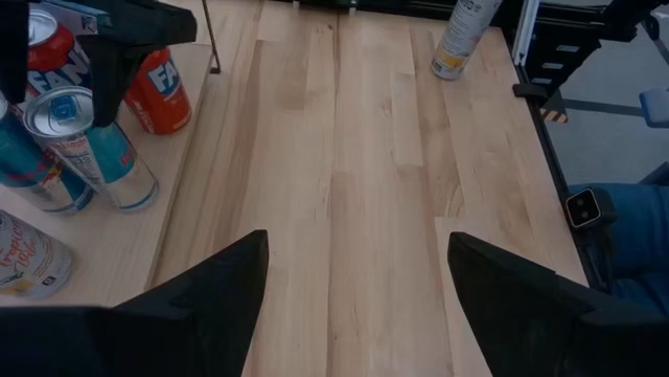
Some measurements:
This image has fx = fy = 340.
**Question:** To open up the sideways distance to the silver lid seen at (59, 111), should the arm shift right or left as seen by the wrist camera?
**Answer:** Right.

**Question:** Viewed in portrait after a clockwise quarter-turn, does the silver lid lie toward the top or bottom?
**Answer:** Top.

